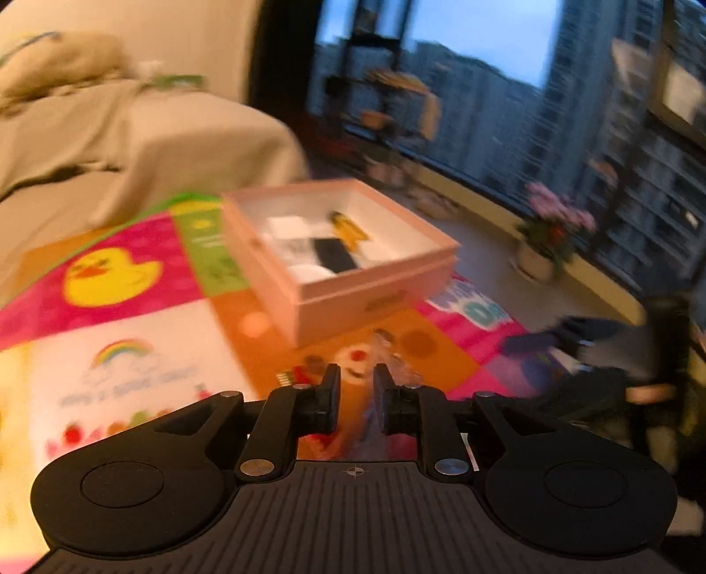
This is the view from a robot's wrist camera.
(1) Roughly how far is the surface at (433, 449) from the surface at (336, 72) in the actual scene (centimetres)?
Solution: Roughly 345.6 cm.
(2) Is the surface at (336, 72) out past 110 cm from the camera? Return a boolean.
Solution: True
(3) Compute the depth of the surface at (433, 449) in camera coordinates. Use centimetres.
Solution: About 6.7 cm from the camera.
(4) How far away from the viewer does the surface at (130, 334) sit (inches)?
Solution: 9.3 in, roughly.
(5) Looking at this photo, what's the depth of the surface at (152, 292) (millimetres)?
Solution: 282 mm.
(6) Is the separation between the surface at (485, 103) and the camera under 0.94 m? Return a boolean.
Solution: False
